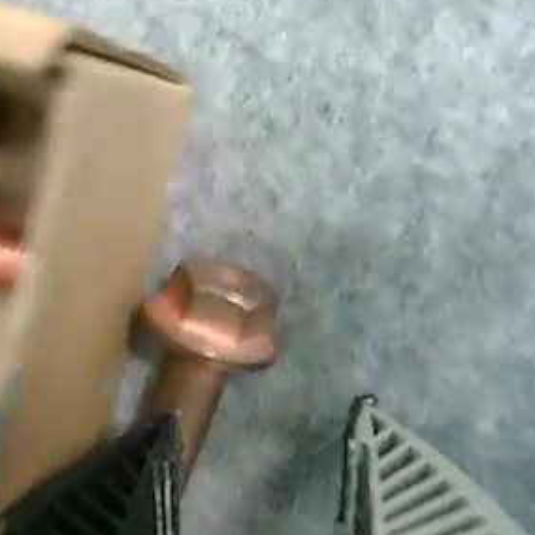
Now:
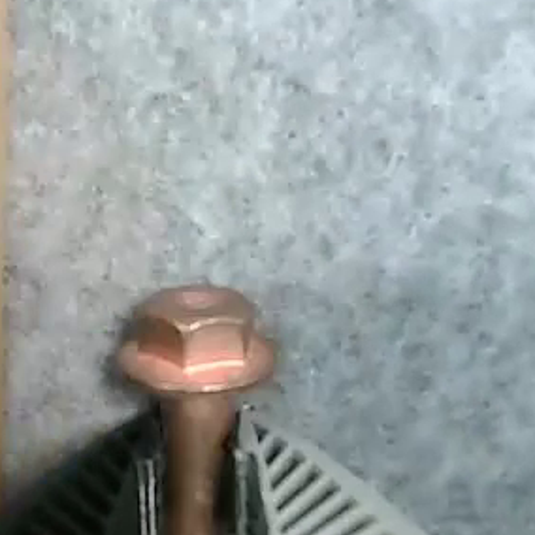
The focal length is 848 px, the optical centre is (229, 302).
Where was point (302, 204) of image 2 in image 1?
[253, 160]
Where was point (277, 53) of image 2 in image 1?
[236, 23]
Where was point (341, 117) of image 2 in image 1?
[291, 82]
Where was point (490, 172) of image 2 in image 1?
[421, 135]
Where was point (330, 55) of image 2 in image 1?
[281, 26]
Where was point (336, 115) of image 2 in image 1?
[286, 80]
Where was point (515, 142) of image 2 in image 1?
[441, 108]
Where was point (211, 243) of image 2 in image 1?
[171, 193]
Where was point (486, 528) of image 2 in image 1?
hidden
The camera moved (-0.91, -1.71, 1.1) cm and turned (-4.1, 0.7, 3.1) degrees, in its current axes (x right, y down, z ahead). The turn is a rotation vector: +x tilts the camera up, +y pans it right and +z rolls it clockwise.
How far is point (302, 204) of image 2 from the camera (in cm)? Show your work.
Same point in image 1: (253, 160)
Lens distortion: small
With the camera's turn undone = (253, 160) rotated by (4.1, -0.7, -3.1) degrees = (233, 96)
Disparity in y = 96 - 204 = -108 px
Pixels from centre = 96 - 302 = -206 px
Depth = (focal length * move down - pixels from centre * move ahead) / disparity = (848 * (-1.71) - (-206) * 1.1) / (-108) = (-1450.08 - (-226.6)) / (-108) = -1223.48 / (-108) = 11.3 cm
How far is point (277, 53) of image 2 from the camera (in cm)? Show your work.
Same point in image 1: (236, 23)
Lens distortion: small
With the camera's turn undone = (236, 23) rotated by (4.1, -0.7, -3.1) degrees = (209, -46)
Disparity in y = -46 - 53 = -99 px
Pixels from centre = -46 - 302 = -348 px
Depth = (focal length * move down - pixels from centre * move ahead) / disparity = (848 * (-1.71) - (-348) * 1.1) / (-99) = (-1450.08 - (-382.8)) / (-99) = -1067.28 / (-99) = 10.8 cm
